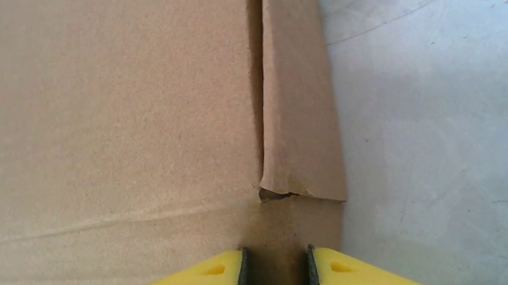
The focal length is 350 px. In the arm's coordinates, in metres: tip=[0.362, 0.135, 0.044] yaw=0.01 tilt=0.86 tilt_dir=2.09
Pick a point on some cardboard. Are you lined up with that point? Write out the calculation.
Cardboard: at (165, 97)
Going straight down, the gripper lands at: (278, 268)
Gap right in the picture ≈ -0.040 m
Gap up in the picture ≈ 0.055 m
Picture right, in the arm's axes = (cos(yaw), sin(yaw)) = (cos(0.01), sin(0.01)) = (1.000, 0.010)
Picture up, in the arm's axes = (-sin(yaw), cos(yaw)) = (-0.010, 1.000)
Move = gap right × picture right + gap up × picture up = -0.040 × (1.000, 0.010) + 0.055 × (-0.010, 1.000) = (-0.041, 0.055) m
New position = tip + move = (0.362, 0.135) + (-0.041, 0.055) = (0.321, 0.190) m
Length of the move = √((-0.041)² + 0.055²) = 0.069 m
Lined up (within 0.02 m)? 0.069 ≥ 0.02, so no
